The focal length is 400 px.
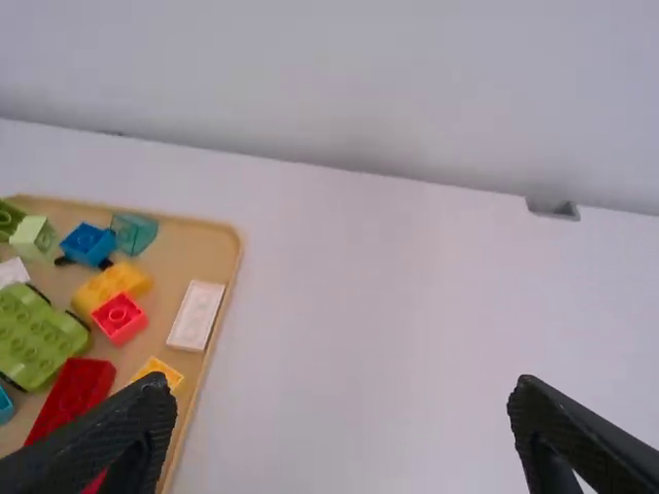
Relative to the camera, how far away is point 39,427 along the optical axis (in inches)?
10.85

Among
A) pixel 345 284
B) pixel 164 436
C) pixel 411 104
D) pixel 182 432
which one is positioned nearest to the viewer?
pixel 164 436

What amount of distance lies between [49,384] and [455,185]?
0.489 metres

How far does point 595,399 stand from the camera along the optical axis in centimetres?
35.8

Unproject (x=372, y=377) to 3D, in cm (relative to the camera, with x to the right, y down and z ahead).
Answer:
(2.9, 11.0, 35.0)

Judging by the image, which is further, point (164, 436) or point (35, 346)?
point (35, 346)

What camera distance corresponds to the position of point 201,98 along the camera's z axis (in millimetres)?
485

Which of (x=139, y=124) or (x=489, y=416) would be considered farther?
(x=139, y=124)

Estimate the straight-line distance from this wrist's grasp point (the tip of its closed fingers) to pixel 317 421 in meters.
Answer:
0.250

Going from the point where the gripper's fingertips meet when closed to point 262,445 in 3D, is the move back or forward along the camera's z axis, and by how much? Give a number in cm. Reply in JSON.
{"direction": "forward", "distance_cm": 21.2}

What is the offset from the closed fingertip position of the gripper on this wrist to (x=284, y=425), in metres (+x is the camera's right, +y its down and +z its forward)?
(-0.043, 0.104, 0.223)

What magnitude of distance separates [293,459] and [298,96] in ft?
1.247

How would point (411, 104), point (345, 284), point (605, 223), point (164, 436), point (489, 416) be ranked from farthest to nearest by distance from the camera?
point (605, 223), point (411, 104), point (345, 284), point (489, 416), point (164, 436)

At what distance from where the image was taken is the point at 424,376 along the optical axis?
13.96 inches

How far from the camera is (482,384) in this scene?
355 millimetres

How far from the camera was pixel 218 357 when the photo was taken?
0.346 m

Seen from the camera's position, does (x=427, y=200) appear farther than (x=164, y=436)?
Yes

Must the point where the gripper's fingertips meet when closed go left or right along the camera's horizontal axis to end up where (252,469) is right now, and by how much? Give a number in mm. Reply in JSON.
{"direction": "left", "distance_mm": 64}

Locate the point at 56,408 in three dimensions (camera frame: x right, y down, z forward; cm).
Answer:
(-20.1, 11.2, 28.4)

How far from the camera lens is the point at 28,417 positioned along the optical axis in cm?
29.7

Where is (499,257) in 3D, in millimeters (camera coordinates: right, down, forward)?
(181, 8, 449)

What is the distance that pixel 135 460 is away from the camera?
3.22 inches

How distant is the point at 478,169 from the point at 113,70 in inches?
18.20

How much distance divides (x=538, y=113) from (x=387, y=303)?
281mm

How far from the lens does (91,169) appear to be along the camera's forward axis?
46.8 cm

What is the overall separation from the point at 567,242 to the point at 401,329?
0.818ft

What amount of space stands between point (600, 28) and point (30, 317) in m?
0.573
